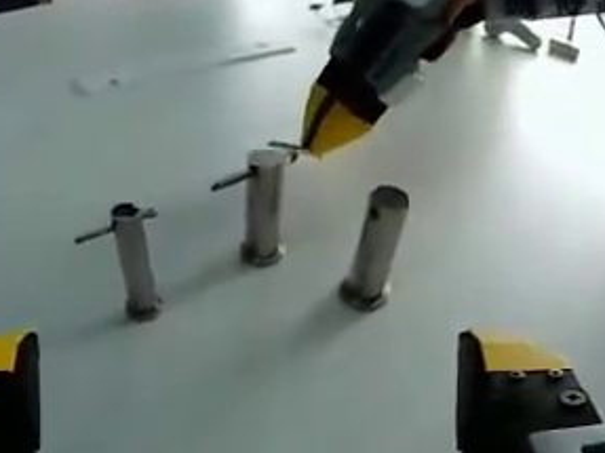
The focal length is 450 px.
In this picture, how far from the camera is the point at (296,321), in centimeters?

22.4

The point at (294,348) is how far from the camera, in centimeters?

21.1

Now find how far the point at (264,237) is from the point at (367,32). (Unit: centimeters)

15.6

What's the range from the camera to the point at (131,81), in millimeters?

444

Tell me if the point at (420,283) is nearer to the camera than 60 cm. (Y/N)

Y

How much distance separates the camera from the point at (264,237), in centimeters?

24.1

